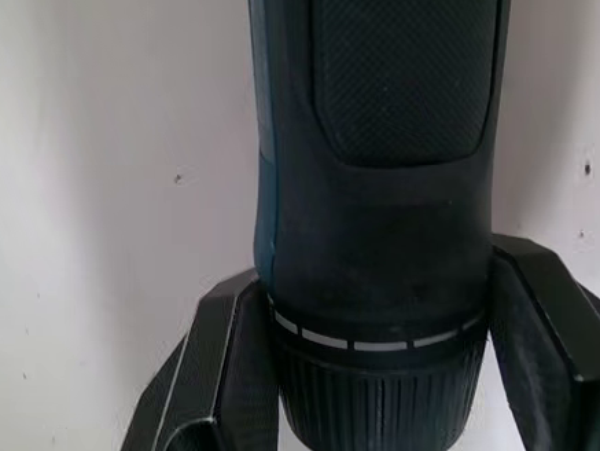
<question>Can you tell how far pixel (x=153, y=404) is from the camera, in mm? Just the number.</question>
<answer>67</answer>
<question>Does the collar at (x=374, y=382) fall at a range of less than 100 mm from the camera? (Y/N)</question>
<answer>Y</answer>
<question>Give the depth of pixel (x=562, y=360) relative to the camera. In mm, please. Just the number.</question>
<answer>63</answer>
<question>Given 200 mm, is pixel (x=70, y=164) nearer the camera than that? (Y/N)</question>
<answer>Y</answer>
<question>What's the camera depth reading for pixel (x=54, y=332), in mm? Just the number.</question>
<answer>150</answer>
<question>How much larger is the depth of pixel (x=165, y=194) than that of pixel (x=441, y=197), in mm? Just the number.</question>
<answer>49</answer>
